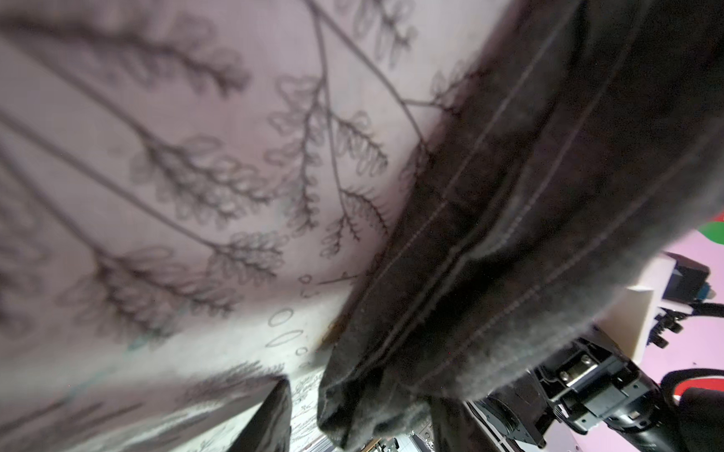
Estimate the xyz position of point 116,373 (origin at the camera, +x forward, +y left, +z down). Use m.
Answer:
(0.046, 0.040, 0.023)

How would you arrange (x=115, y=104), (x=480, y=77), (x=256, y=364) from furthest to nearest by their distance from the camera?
(x=256, y=364), (x=480, y=77), (x=115, y=104)

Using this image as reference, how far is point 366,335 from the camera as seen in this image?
8.0cm

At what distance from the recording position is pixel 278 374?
3.37 inches

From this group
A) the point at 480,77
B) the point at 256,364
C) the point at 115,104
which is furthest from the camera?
the point at 256,364

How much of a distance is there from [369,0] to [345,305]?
71mm

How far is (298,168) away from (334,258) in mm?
28

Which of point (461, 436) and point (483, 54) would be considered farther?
point (461, 436)

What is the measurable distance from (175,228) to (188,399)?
4.6cm

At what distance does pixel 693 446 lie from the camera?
0.21m

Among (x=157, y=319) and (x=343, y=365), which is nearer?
(x=157, y=319)

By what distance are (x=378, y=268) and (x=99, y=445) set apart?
0.07 meters

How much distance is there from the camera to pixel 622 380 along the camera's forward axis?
216 millimetres

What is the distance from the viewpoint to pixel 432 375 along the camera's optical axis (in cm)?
7.1

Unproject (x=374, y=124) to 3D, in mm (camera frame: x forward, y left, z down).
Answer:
(45, -2, -15)

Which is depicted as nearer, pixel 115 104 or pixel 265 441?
pixel 115 104

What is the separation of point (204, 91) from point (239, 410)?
8.5 centimetres

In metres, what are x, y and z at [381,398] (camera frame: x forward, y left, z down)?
(0.084, -0.006, 0.049)

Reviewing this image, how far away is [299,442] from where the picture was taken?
0.16 m

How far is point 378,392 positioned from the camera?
0.278 ft

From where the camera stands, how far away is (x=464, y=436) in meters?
0.07

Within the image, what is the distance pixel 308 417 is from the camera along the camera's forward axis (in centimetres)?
14.1

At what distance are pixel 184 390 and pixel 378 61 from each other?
7.1 cm
